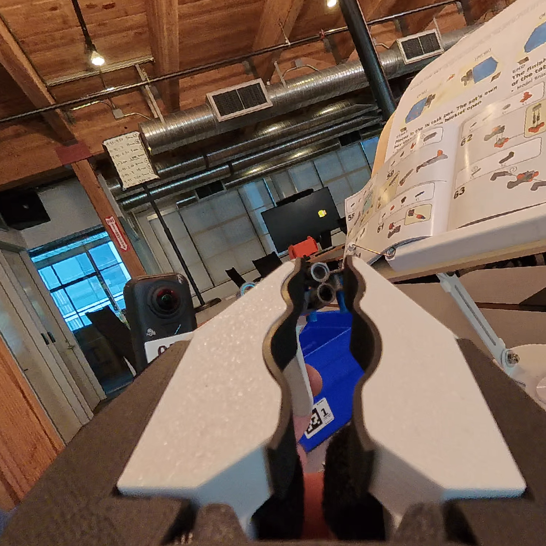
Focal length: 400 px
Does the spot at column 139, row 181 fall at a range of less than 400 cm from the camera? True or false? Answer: True
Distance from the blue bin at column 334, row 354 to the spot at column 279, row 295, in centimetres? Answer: The actual distance between the spot at column 279, row 295 and the blue bin at column 334, row 354 is close to 35.4 cm.
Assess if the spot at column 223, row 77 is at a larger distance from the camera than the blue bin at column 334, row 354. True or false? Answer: True
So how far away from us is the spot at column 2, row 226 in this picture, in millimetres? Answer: From the viewpoint of this photo, the spot at column 2, row 226 is 5306 mm away.
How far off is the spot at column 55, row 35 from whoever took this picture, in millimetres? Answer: The depth of the spot at column 55, row 35 is 3856 mm.
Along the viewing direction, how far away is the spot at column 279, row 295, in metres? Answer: Looking through the camera, the spot at column 279, row 295 is about 0.110 m away.
